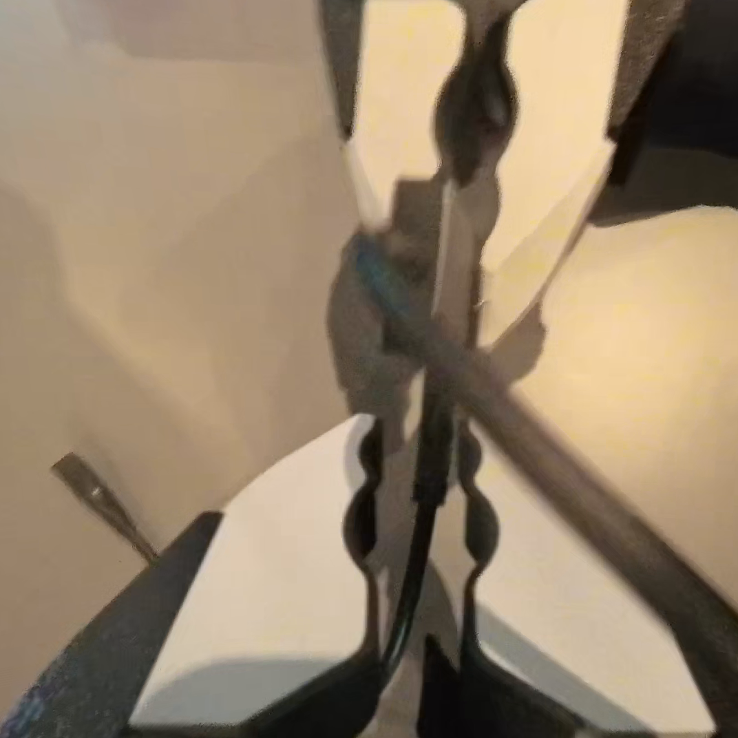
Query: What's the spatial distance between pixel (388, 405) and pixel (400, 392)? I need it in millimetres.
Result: 8 millimetres
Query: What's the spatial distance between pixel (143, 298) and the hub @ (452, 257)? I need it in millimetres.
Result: 224 millimetres
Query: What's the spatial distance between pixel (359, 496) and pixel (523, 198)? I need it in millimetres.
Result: 85 millimetres
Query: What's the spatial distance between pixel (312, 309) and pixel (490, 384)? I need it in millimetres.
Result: 189 millimetres
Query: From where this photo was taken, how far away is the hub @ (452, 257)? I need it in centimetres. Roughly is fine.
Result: 11 centimetres
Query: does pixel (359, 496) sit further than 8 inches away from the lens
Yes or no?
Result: no
